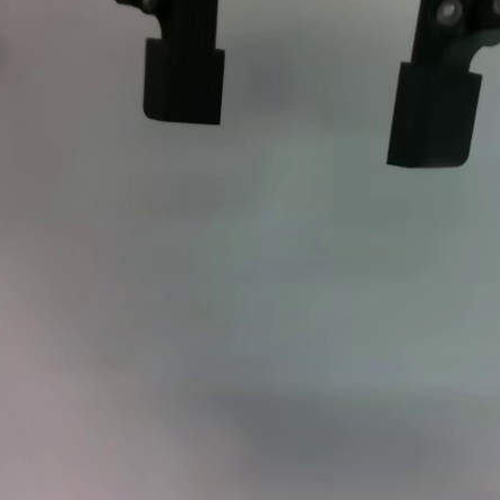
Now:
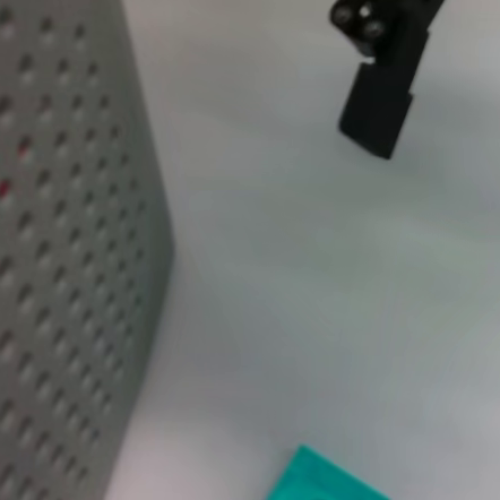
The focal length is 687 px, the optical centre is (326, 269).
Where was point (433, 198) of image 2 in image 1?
[270, 327]
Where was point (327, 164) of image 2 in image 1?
[133, 317]
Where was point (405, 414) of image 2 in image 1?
out of view
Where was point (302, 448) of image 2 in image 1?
out of view
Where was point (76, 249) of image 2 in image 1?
out of view
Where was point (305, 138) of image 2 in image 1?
[100, 287]
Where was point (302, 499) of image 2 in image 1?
out of view
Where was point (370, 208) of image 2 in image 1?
[196, 367]
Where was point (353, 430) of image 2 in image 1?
out of view
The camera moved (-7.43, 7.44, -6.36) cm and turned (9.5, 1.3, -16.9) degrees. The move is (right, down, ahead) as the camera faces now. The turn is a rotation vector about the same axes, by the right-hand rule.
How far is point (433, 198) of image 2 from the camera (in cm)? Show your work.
In image 1: (270, 327)
Lens distortion: small
Without the rotation = (270, 327) rotated by (-9.5, -1.3, 16.9) degrees = (221, 421)
Parallax in y = 421 - 198 = 223 px
Pixels from centre = 421 - 269 = 152 px
Depth = (focal length * move down - pixels from centre * move ahead) / parallax = (687 * 7.44 - 152 * (-6.36)) / 223 = (5111.28 - (-966.72)) / 223 = 6078 / 223 = 27.3 cm
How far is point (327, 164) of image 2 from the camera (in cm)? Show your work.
In image 1: (133, 317)
Lens distortion: small
Without the rotation = (133, 317) rotated by (-9.5, -1.3, 16.9) degrees = (90, 370)
Parallax in x = 90 - 327 = -237 px
Pixels from centre = 90 - 326 = -236 px
Depth = (focal length * move right - pixels from centre * move ahead) / parallax = (687 * (-7.43) - (-236) * (-6.36)) / (-237) = (-5104.41 - 1500.96) / (-237) = -6605.37 / (-237) = 27.9 cm
